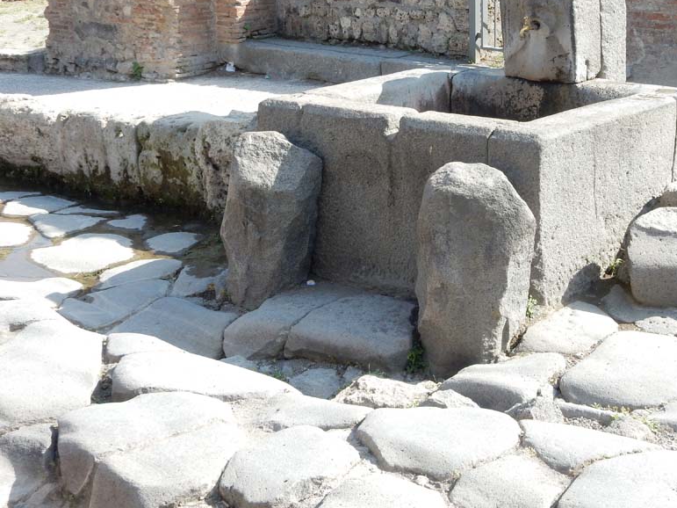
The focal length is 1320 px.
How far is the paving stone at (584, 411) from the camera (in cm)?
479.0
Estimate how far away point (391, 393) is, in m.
4.995
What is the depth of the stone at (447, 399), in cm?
497.0
